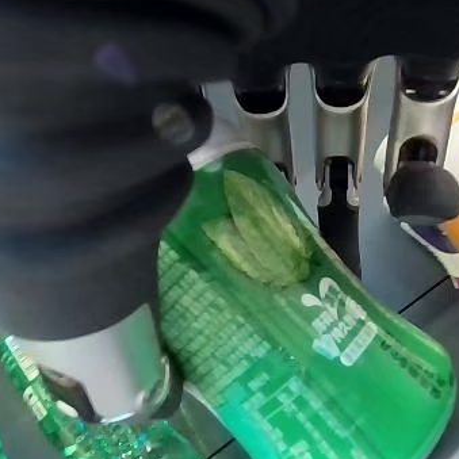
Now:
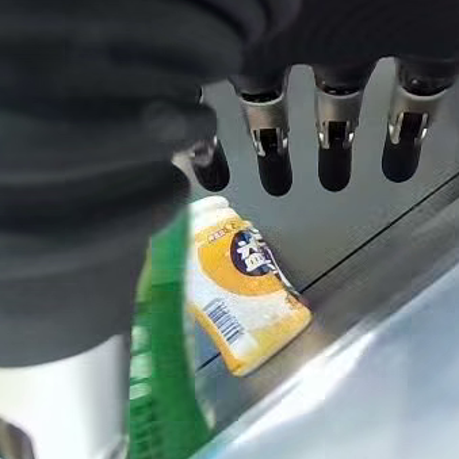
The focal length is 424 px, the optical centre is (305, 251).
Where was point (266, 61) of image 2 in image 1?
on the gripper
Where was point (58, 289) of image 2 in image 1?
on the gripper
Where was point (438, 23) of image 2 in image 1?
on the gripper
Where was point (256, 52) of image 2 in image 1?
on the gripper
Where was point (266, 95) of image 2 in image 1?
on the gripper
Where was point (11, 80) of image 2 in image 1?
on the gripper
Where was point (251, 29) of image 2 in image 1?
on the gripper
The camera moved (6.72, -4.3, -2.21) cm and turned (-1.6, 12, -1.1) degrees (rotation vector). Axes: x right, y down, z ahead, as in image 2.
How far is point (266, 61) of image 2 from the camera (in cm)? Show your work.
Match in image 1: it moves with the camera, so can't triangulate
Depth by eye ≈ 8.4 cm
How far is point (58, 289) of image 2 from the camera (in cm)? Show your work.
Match in image 1: it moves with the camera, so can't triangulate
Depth by eye ≈ 6.0 cm
